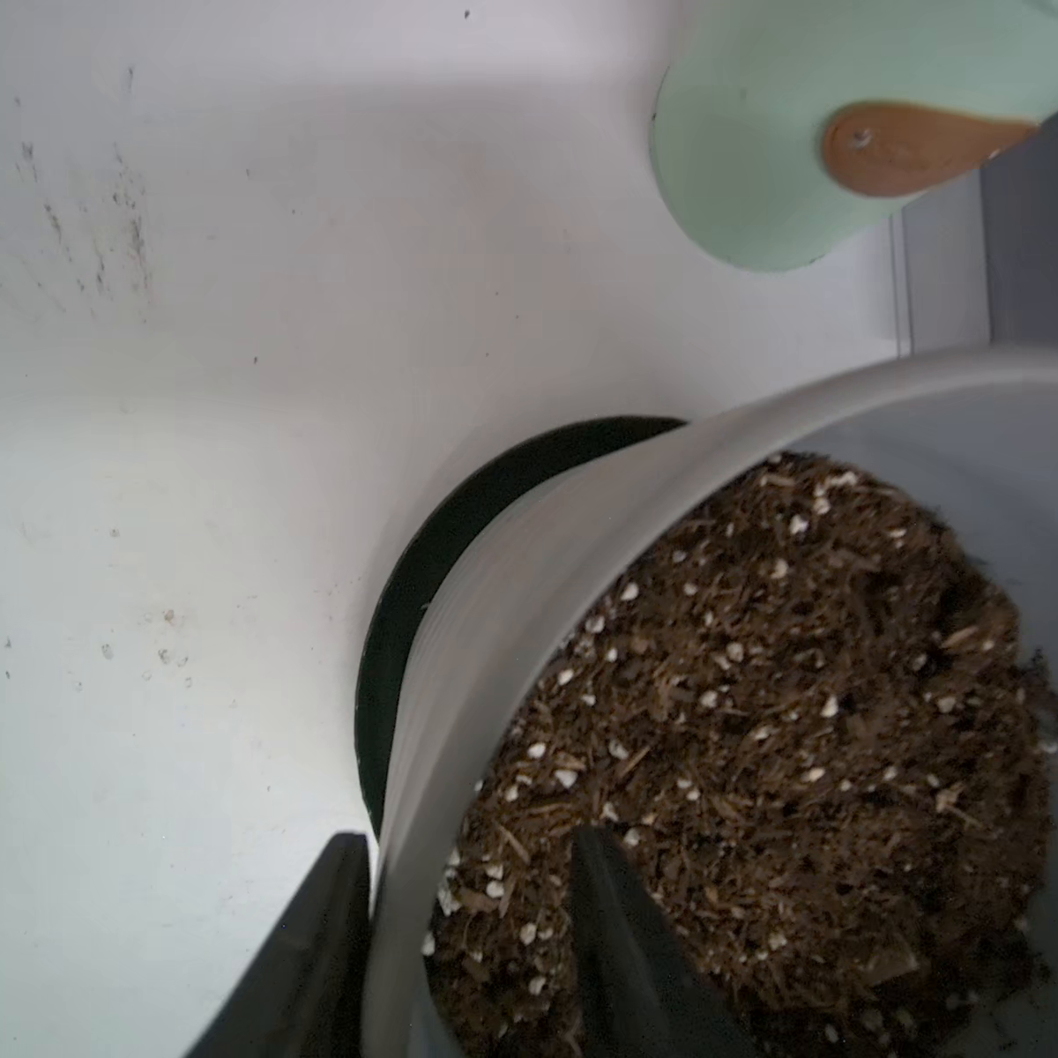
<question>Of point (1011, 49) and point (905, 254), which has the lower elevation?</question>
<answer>Point (905, 254)</answer>
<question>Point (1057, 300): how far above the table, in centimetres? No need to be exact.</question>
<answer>4 cm</answer>
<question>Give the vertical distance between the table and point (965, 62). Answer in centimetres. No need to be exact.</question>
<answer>11 cm</answer>
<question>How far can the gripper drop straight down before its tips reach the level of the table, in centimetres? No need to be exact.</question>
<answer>16 cm</answer>
